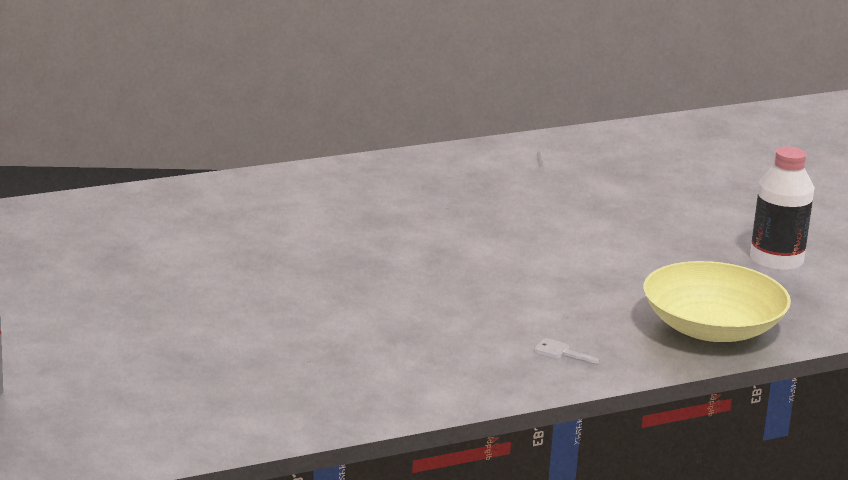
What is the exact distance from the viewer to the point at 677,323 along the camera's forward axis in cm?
192.9

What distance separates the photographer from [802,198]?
2078 millimetres

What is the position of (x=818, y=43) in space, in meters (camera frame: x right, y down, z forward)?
(0.834, -0.416, 4.466)

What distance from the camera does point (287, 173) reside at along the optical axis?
226.1cm

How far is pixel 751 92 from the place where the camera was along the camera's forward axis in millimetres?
4502

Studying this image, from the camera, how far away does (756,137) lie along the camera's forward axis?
7.962 feet

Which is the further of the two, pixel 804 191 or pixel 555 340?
pixel 804 191

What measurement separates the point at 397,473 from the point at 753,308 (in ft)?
2.265

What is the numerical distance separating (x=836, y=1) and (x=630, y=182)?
2.277 meters

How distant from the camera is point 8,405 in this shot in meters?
1.783

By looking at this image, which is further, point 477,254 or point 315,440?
point 477,254

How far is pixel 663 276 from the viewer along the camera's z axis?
6.602ft

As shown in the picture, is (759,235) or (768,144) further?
(768,144)

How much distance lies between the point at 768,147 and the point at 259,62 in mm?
2137

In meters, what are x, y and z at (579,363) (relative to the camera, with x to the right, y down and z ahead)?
(0.140, 0.111, 1.904)

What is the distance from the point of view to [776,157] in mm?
2082

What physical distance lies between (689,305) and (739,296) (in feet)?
0.162
